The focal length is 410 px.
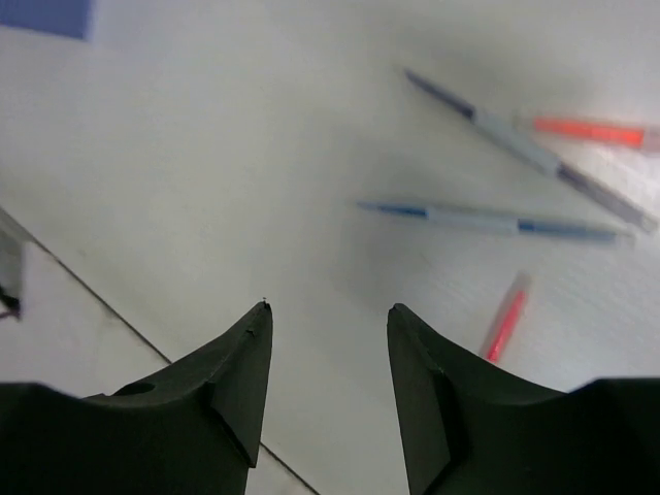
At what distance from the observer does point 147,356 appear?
38.8cm

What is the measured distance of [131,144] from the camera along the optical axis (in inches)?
12.84

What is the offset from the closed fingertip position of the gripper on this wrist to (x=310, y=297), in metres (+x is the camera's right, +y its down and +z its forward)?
(-0.016, 0.010, 0.138)

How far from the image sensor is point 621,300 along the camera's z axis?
203 millimetres

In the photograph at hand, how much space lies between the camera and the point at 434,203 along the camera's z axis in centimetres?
23.1

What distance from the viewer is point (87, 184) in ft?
1.196

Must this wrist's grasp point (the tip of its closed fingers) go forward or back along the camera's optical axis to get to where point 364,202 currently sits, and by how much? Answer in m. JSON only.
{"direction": "forward", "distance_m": 0.101}

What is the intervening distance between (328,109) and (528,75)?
110 mm

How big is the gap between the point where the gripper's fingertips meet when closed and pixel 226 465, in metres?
0.073

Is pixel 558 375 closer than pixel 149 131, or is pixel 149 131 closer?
pixel 558 375

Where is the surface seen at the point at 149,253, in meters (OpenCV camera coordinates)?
(-0.164, 0.001, 0.352)

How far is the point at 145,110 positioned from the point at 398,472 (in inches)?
13.06

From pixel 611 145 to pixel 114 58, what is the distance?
1.110 ft

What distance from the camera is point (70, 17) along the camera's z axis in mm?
298

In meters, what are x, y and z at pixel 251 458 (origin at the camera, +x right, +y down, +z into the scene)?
(-0.023, 0.054, 0.106)

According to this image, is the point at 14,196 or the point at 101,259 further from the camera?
the point at 14,196

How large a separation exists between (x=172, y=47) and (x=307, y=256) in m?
0.175

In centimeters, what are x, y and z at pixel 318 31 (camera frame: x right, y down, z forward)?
(-1.1, -12.9, 23.5)

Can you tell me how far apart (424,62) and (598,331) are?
0.169m

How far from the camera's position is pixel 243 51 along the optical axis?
25.9 cm

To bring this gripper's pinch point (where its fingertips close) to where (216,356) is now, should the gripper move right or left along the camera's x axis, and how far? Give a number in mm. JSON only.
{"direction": "left", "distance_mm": 25}

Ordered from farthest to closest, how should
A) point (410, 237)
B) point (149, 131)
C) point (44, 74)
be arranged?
point (44, 74) > point (149, 131) > point (410, 237)

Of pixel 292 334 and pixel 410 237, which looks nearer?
pixel 410 237

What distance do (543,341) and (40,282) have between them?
487mm

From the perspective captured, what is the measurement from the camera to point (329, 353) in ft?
0.961

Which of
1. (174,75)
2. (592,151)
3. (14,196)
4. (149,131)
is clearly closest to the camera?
(592,151)

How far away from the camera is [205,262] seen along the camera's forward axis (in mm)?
324
